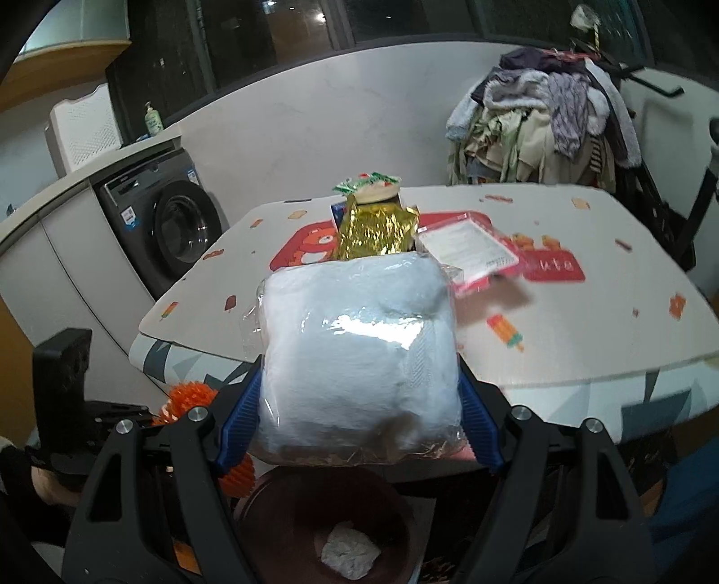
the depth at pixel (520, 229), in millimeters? About 388mm from the camera.
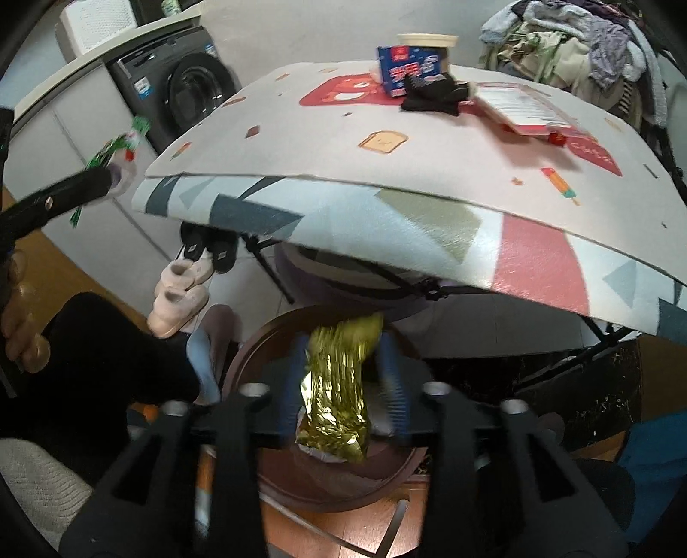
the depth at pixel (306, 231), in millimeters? About 210mm from the camera.
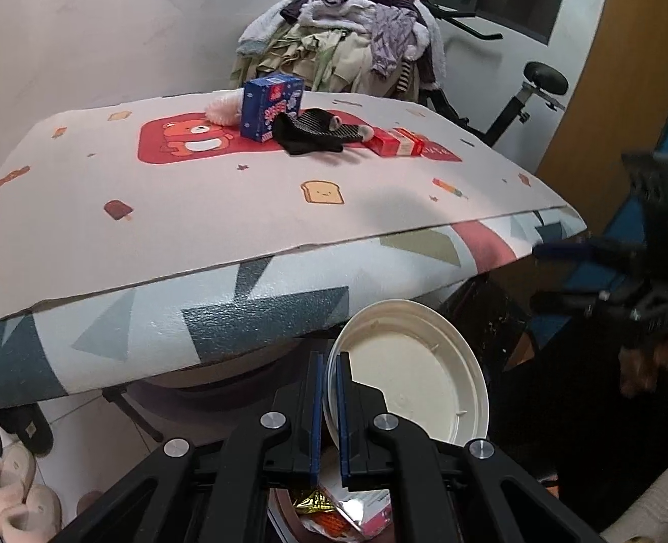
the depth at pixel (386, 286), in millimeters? About 248mm from the camera.
